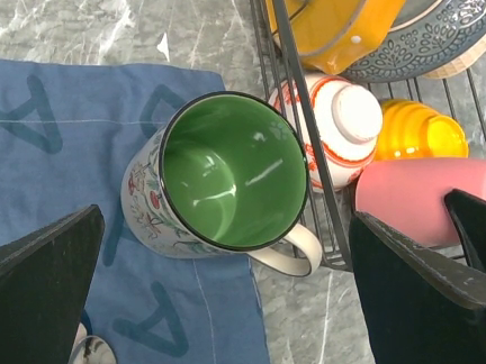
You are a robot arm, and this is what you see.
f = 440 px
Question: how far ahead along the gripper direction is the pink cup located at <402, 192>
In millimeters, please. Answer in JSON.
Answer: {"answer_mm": 127}

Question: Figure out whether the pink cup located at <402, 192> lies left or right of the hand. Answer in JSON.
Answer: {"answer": "right"}

